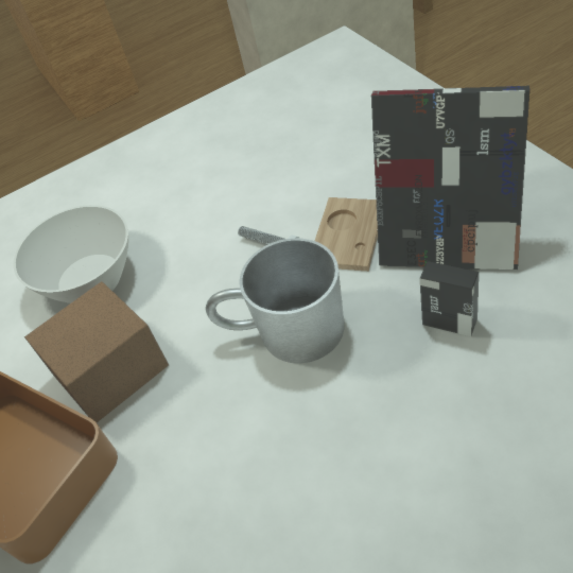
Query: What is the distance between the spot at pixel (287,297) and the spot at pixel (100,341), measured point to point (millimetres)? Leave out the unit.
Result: 189
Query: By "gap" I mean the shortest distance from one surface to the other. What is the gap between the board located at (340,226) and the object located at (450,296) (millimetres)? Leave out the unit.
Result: 79
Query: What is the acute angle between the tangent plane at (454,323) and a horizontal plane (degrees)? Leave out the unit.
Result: 90
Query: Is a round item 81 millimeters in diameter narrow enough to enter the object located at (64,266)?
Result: yes
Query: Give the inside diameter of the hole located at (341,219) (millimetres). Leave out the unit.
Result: 32
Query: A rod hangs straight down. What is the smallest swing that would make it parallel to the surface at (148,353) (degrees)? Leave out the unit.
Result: 0
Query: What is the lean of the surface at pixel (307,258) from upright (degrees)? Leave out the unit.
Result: 3
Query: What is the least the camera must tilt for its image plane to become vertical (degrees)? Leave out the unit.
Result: 48
